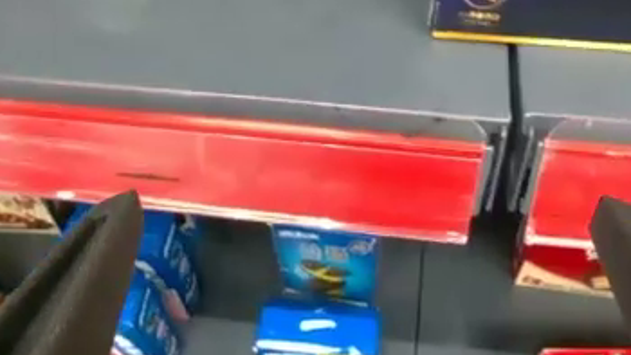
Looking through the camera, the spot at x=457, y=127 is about 20.7 centimetres away.
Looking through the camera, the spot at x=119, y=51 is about 24.2 centimetres away.
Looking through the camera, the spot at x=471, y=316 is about 60.6 centimetres away.
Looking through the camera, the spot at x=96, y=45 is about 24.5 centimetres away.
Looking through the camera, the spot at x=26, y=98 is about 23.4 centimetres away.
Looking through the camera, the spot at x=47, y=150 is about 23.7 centimetres away.
